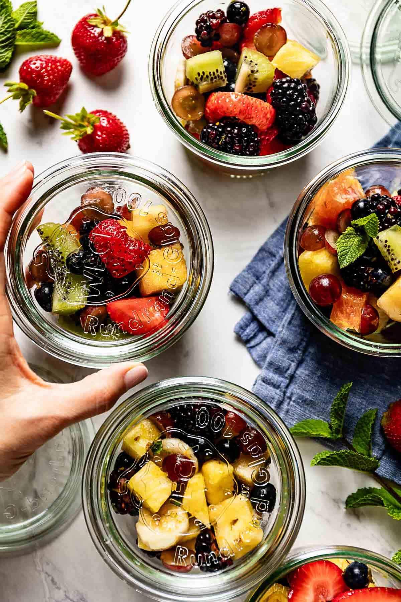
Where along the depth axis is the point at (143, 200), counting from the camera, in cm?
48.2
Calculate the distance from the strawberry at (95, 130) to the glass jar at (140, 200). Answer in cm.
4.8
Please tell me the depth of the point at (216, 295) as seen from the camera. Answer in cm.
50.5
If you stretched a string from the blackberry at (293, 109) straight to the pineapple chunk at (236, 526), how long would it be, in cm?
21.4
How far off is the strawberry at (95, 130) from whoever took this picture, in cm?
49.3
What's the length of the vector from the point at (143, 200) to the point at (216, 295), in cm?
6.8
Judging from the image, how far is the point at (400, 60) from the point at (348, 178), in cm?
8.8
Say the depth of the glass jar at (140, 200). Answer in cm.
48.2
